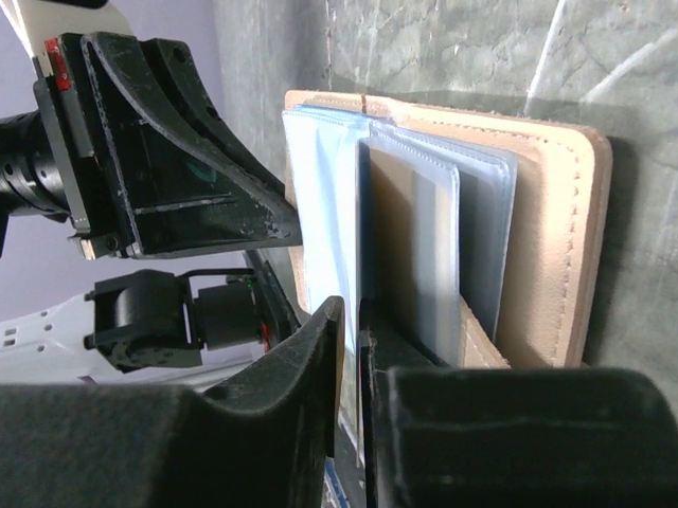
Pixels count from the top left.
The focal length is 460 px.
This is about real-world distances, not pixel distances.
> Between the spot at 50,40 and the spot at 648,431, how far is it?
244 mm
> Measure how much further back the spot at 50,40 is relative to the spot at 293,433.
136 mm
> Work out how far the spot at 83,272 is from the camera's viewpoint.
685 mm
> What's the depth to the spot at 110,124?
210 mm
> how far is the spot at 293,433 from the spot at 469,449 in real life
39 mm
> What distance is there between the spot at 83,272 and the spot at 110,124?
551 mm
